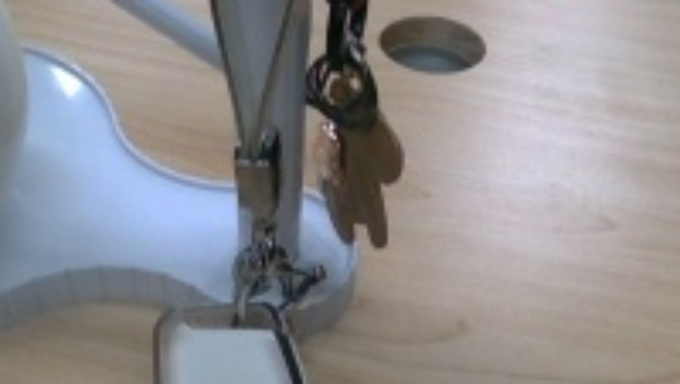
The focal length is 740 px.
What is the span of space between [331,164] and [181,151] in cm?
9.3

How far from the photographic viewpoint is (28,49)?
1.031ft

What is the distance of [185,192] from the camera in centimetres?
25.7

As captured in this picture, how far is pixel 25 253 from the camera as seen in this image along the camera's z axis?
23.0 cm

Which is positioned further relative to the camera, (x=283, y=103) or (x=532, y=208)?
(x=532, y=208)

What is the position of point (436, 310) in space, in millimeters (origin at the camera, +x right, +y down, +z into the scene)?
(31, 39, 242)

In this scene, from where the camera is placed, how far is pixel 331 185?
0.229 meters

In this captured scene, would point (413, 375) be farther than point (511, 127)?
No

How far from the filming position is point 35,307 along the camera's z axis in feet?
0.742

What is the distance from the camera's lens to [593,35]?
375mm

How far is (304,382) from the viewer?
0.199m

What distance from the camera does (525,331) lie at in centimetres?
23.8

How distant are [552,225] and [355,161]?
0.099 metres

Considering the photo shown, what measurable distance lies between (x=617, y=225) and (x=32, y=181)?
8.31 inches

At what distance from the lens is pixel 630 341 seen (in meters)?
0.238

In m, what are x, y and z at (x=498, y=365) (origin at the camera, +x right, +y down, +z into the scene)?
(0.048, 0.053, 0.228)

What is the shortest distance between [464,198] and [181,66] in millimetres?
142

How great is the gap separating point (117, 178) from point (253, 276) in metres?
0.073

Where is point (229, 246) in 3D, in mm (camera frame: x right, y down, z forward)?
(-36, 18, 239)

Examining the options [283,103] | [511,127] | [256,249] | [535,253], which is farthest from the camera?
[511,127]

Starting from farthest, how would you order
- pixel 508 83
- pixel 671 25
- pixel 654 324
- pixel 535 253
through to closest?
1. pixel 671 25
2. pixel 508 83
3. pixel 535 253
4. pixel 654 324

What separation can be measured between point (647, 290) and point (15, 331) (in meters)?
0.208
